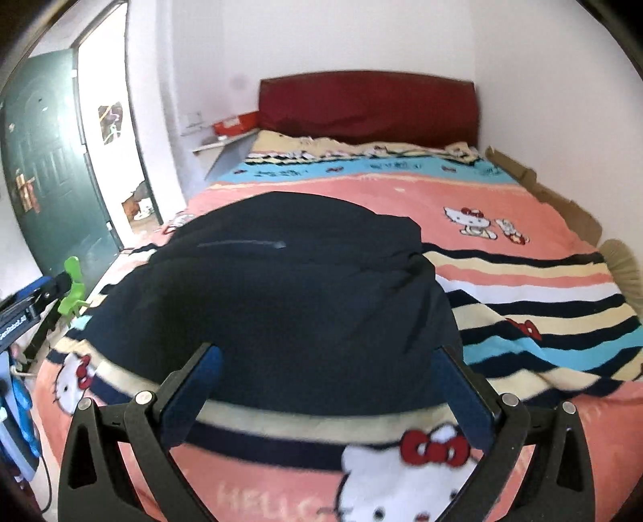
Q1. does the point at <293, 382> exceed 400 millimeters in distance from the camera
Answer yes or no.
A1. No

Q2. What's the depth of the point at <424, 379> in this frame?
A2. Around 215 millimeters

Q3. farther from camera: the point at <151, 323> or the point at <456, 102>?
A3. The point at <456, 102>

